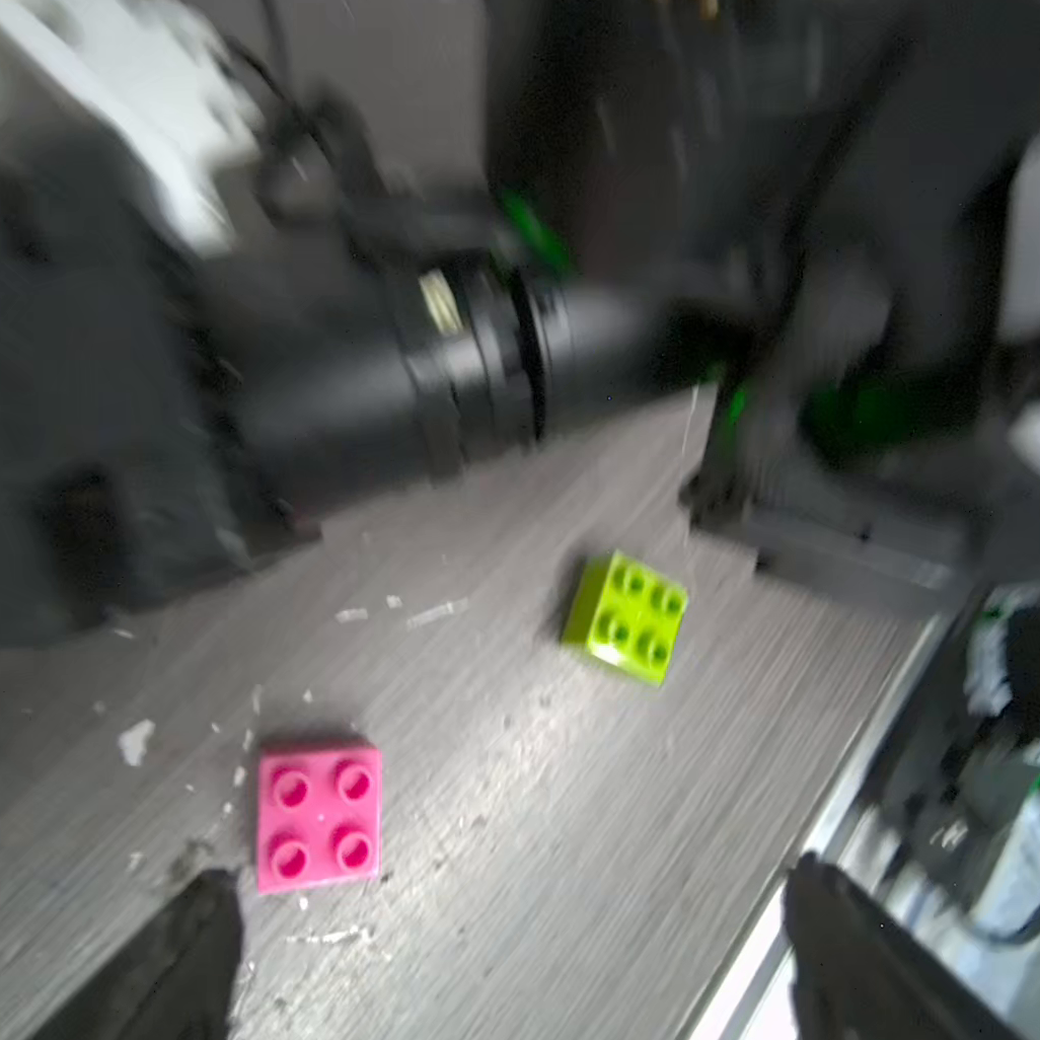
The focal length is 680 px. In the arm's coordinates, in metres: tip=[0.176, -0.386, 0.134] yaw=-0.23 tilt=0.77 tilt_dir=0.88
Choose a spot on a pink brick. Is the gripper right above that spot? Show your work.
Pink brick: pixel (317, 818)
Spot straight below the gripper: (363, 797)
Gap right in the picture ≈ -0.010 m
Gap up in the picture ≈ -0.004 m
Picture right, in the arm's axes = (cos(yaw), sin(yaw)) = (cos(-0.23), sin(-0.23)) = (0.974, -0.228)
Picture up, in the arm's axes = (-sin(yaw), cos(yaw)) = (0.228, 0.974)
Move = gap right × picture right + gap up × picture up = -0.010 × (0.974, -0.228) + (-0.004) × (0.228, 0.974) = (-0.011, -0.002) m
Goal = tip + move = (0.176, -0.386) + (-0.011, -0.002) = (0.165, -0.388) m
Distance to move = √((-0.011)² + (-0.002)²) = 0.011 m
Lined up (within 0.02 m)? 0.011 < 0.02, so yes
